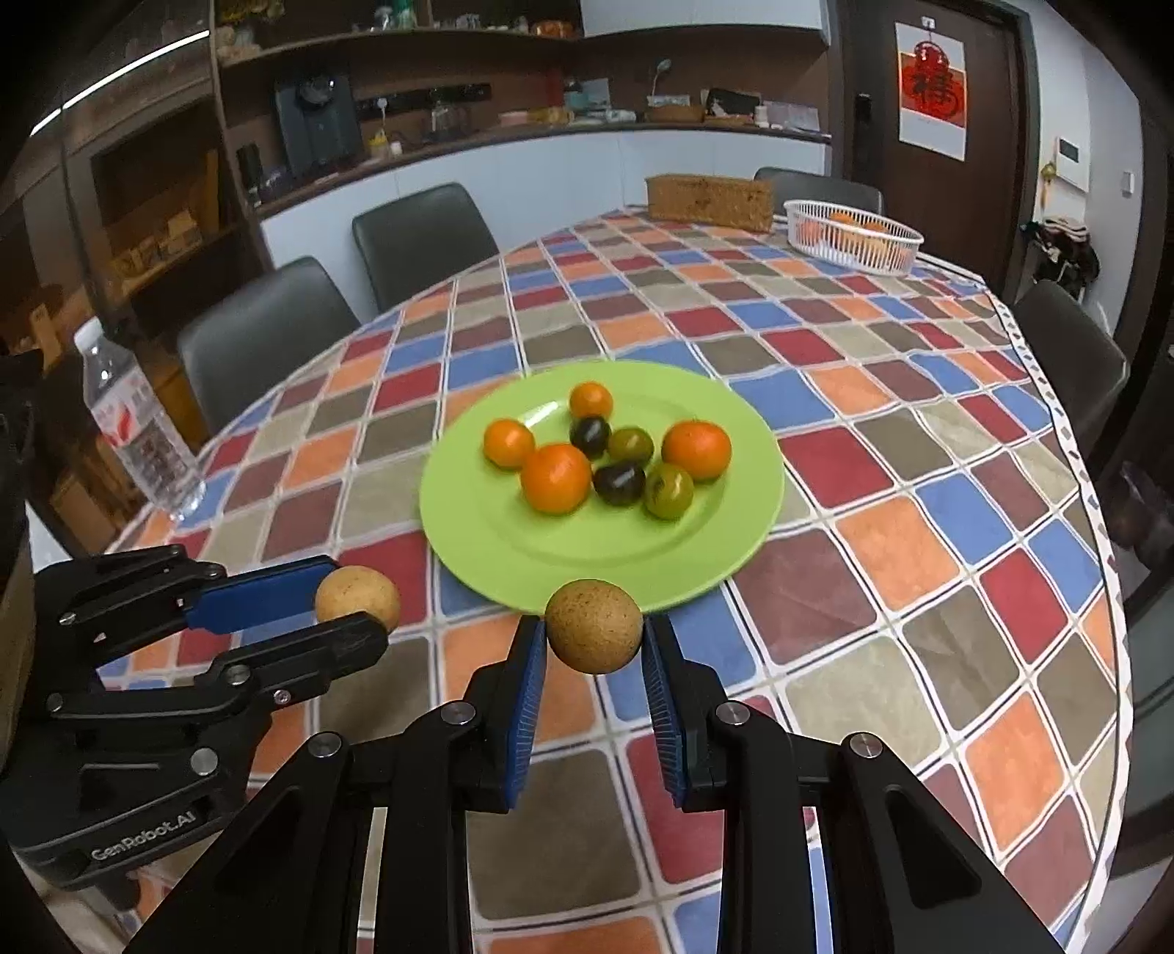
Work out how far the white basket is from the camera's viewpoint.
a) 54.0 cm
b) 79.8 cm
a
Can you estimate how wide the large orange seen at (556,475) actually is?
a) 3.8 cm
b) 6.4 cm
c) 10.7 cm
a
Report the depth value at the green plate.
a) 23.5 cm
b) 38.2 cm
a
